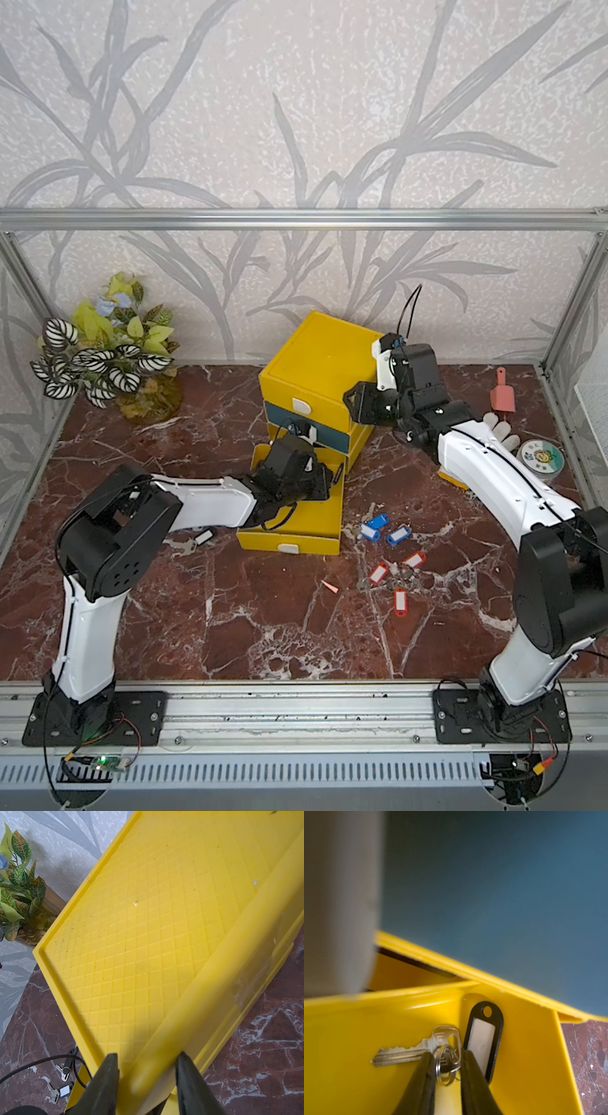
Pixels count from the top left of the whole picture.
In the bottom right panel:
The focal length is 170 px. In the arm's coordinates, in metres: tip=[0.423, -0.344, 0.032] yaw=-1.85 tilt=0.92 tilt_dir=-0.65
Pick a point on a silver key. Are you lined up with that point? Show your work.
Silver key: pixel (400, 1054)
Spot straight below the gripper: (441, 1056)
Gap right in the picture ≈ -0.024 m
Gap up in the picture ≈ 0.003 m
Picture right, in the arm's axes = (cos(yaw), sin(yaw)) = (cos(-1.85), sin(-1.85)) = (-0.276, -0.961)
Picture up, in the arm's axes = (-sin(yaw), cos(yaw)) = (0.961, -0.276)
Move = gap right × picture right + gap up × picture up = -0.024 × (-0.276, -0.961) + 0.003 × (0.961, -0.276) = (0.010, 0.022) m
Goal = tip + move = (0.423, -0.344) + (0.010, 0.022) = (0.433, -0.322) m
Length of the move = √(0.010² + 0.022²) = 0.024 m
Lined up (within 0.02 m)? 0.024 ≥ 0.02, so no
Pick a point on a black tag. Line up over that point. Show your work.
Black tag: pixel (484, 1038)
Spot straight below the gripper: (441, 1056)
Gap right in the picture ≈ 0.026 m
Gap up in the picture ≈ 0.011 m
Picture right, in the arm's axes = (cos(yaw), sin(yaw)) = (cos(-1.85), sin(-1.85)) = (-0.276, -0.961)
Picture up, in the arm's axes = (-sin(yaw), cos(yaw)) = (0.961, -0.276)
Move = gap right × picture right + gap up × picture up = 0.026 × (-0.276, -0.961) + 0.011 × (0.961, -0.276) = (0.003, -0.028) m
Goal = tip + move = (0.423, -0.344) + (0.003, -0.028) = (0.426, -0.372) m
Length of the move = √(0.003² + (-0.028)²) = 0.028 m
Lined up already (within 0.02 m)? 0.028 ≥ 0.02, so no
